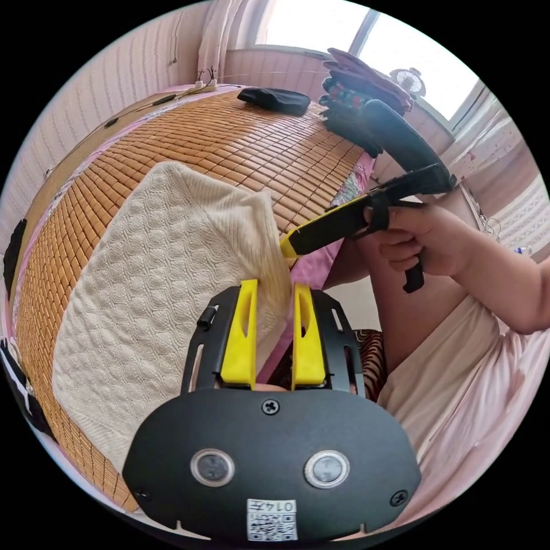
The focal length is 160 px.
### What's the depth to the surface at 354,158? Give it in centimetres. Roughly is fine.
41 centimetres

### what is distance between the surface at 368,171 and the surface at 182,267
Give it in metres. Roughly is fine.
0.63 metres

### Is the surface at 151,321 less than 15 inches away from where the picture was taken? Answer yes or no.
Yes

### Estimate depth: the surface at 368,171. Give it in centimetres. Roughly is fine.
44 centimetres

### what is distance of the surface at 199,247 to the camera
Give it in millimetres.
225 millimetres

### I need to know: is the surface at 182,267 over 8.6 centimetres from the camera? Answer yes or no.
Yes

